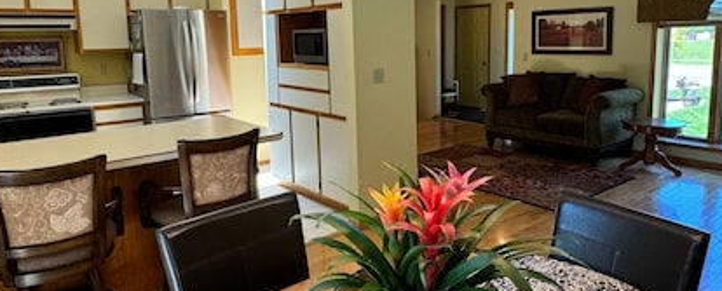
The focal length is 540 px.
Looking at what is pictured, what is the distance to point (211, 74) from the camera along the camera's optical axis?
197 inches

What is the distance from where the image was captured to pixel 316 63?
413 centimetres

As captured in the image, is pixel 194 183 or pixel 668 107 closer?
pixel 194 183

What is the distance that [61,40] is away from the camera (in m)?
5.04

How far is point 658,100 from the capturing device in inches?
218

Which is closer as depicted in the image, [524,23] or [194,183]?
[194,183]

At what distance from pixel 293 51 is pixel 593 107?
2858mm

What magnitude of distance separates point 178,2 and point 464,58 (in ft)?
17.5

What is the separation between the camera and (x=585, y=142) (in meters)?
5.14

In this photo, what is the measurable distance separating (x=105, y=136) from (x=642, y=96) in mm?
4981

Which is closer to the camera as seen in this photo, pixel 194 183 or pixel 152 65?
pixel 194 183

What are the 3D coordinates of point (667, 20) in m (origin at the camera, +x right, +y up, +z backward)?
(3.01, 1.24, -5.13)

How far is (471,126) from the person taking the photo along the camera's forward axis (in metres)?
7.63

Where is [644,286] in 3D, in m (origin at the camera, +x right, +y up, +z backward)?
(0.76, -0.38, -1.43)

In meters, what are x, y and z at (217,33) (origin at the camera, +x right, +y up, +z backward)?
(-1.30, 1.02, -4.98)

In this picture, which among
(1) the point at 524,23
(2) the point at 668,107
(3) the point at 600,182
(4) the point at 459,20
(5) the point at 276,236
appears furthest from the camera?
(4) the point at 459,20

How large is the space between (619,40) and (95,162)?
17.6 ft

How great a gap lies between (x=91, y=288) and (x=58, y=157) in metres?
0.59

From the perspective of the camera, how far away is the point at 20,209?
6.38 feet

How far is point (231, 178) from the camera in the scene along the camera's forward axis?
8.11 ft

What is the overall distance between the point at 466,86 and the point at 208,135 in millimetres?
6985

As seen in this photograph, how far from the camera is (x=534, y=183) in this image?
4706mm

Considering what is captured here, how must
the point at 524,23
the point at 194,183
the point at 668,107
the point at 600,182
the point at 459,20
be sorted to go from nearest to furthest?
the point at 194,183 → the point at 600,182 → the point at 668,107 → the point at 524,23 → the point at 459,20
